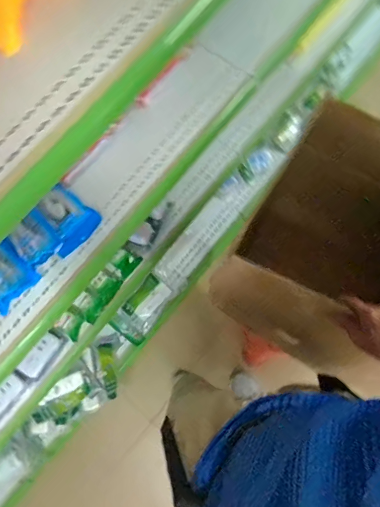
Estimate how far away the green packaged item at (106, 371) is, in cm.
132.9
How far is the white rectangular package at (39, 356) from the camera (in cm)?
97.3
